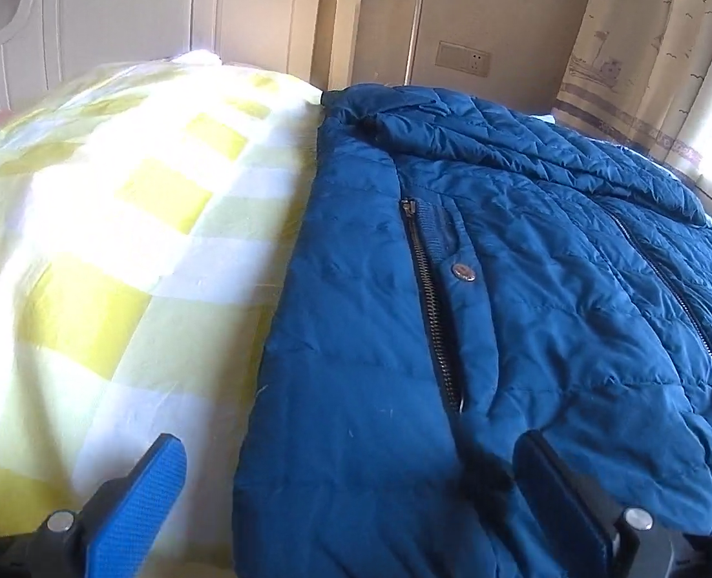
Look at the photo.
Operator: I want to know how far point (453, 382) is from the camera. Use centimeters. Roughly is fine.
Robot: It's 14 centimeters away.
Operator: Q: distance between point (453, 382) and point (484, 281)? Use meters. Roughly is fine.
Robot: Roughly 0.07 meters.
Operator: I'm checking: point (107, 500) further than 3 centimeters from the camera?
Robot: yes
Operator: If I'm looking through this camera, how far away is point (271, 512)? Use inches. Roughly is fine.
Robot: It's about 4 inches away.
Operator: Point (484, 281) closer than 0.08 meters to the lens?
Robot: no
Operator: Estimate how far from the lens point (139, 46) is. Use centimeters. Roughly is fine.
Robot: About 99 centimeters.
